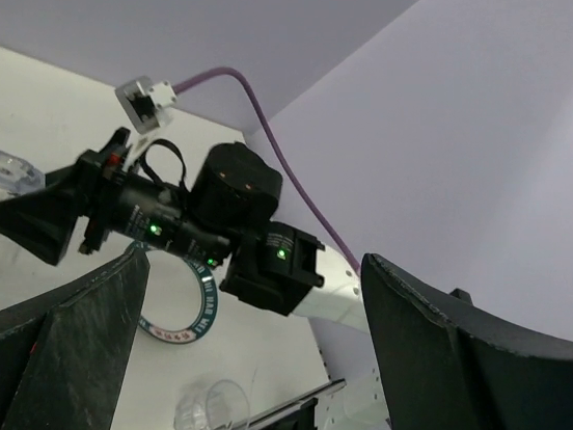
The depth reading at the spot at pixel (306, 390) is 861 mm.
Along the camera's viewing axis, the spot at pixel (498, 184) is 809 mm out.
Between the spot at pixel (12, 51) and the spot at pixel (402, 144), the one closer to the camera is the spot at pixel (12, 51).
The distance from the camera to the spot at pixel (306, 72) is 1025 mm.
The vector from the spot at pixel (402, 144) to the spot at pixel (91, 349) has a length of 905 mm.
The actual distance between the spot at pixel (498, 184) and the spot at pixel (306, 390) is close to 572 mm.
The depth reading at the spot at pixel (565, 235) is 739 mm.
